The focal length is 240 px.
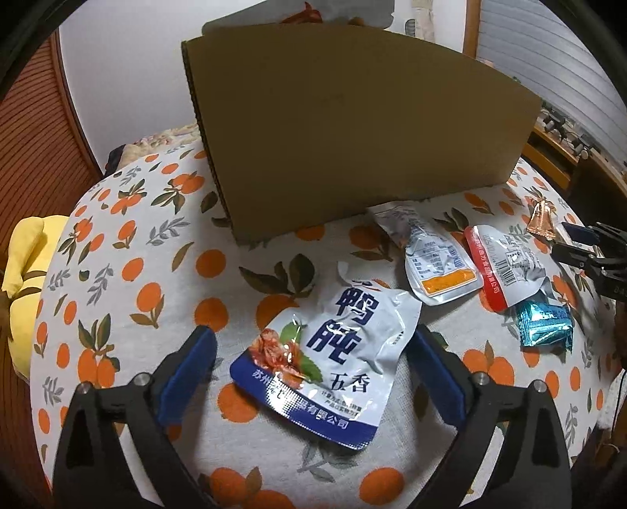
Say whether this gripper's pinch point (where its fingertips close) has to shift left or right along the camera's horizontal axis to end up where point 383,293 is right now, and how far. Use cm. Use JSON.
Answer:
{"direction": "right", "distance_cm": 3.5}

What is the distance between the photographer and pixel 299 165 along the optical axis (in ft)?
0.378

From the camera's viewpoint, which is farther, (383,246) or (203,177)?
(203,177)

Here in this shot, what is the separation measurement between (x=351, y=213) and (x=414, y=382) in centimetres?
11.3

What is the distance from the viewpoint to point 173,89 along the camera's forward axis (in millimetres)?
1256

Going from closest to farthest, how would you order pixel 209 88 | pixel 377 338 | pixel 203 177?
pixel 209 88 < pixel 377 338 < pixel 203 177

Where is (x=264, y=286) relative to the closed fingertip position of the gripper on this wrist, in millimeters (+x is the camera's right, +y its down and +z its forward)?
(-25, -20, 0)

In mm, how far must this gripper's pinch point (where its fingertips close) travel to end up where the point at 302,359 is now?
36

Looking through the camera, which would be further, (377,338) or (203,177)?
(203,177)

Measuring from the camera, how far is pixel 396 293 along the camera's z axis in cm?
11.2

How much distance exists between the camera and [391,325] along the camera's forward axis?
0.102 meters

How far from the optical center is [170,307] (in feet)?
0.400

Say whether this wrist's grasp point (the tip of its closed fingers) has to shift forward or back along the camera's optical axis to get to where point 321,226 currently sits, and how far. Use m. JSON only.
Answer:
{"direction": "forward", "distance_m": 0.028}

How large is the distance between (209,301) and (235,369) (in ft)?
0.150

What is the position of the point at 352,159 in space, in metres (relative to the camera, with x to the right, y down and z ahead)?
(0.023, -0.055, 0.123)

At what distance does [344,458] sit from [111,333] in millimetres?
150

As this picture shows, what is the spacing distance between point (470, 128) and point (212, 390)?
22.6 centimetres

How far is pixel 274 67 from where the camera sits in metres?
0.070

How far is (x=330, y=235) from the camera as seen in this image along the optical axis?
15.4cm

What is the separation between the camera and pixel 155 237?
0.512 feet

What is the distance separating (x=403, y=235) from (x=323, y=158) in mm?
63

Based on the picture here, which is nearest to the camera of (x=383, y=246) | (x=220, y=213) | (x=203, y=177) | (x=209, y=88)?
(x=209, y=88)

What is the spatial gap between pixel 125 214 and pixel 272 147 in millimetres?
176

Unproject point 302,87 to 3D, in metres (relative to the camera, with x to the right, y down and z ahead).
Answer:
(-0.003, -0.071, 0.081)

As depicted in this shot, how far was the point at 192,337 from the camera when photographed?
0.092 metres

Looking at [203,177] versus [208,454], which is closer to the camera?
[208,454]

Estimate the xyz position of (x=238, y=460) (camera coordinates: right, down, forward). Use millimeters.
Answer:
(-32, 89, 75)
